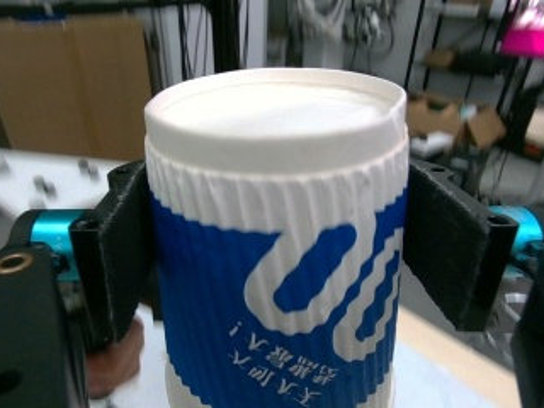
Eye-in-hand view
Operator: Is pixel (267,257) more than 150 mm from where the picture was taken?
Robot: no
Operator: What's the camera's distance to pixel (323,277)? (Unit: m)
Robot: roughly 0.077 m
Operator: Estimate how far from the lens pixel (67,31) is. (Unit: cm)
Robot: roughly 165.2 cm
